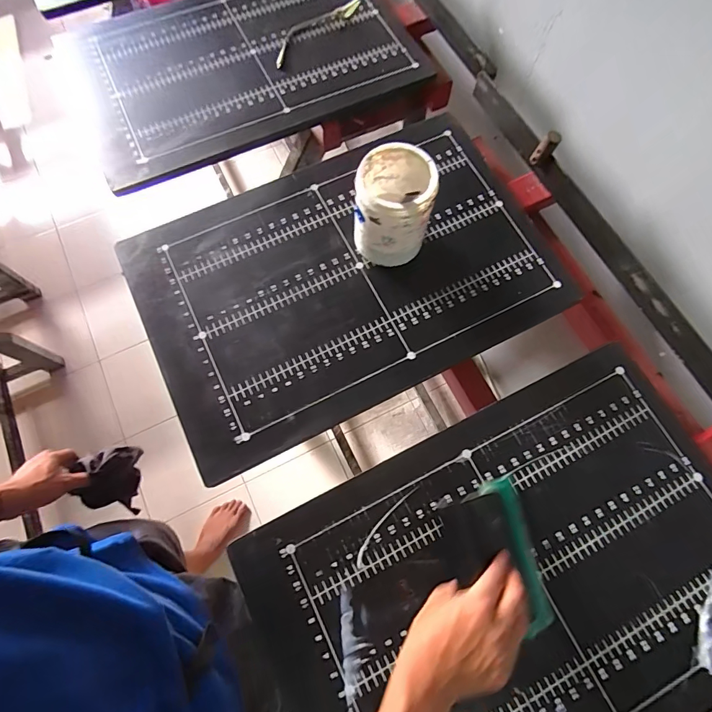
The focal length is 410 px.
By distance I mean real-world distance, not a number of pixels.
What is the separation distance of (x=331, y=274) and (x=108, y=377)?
1.33 meters

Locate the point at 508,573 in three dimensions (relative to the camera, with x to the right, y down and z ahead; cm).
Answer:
(15.8, 22.5, 42.5)

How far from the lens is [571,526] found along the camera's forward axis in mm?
513

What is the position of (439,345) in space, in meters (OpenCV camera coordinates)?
(0.119, -0.015, 0.585)

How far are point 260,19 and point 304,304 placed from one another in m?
0.64

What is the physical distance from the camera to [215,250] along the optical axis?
632 millimetres

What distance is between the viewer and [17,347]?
4.321ft

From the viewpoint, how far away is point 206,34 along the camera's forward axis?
2.717ft

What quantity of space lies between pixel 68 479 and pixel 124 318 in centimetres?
122.6

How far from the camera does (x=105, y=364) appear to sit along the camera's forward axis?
154.0cm

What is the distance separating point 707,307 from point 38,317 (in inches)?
83.35

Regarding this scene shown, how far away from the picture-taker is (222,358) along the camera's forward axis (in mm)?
574

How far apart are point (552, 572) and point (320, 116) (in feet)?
2.53

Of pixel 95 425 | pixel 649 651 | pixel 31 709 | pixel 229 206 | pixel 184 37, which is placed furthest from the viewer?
pixel 95 425

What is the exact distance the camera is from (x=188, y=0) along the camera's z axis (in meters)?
0.80

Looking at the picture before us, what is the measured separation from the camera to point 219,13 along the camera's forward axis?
0.81 m

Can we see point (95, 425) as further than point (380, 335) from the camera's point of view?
Yes

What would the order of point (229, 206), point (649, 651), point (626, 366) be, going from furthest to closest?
1. point (229, 206)
2. point (626, 366)
3. point (649, 651)

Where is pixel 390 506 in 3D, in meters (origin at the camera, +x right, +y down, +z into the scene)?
(0.043, 0.189, 0.515)

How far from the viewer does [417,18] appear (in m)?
0.85

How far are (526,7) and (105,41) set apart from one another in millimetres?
791

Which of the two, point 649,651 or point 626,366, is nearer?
point 649,651

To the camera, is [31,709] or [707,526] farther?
[707,526]
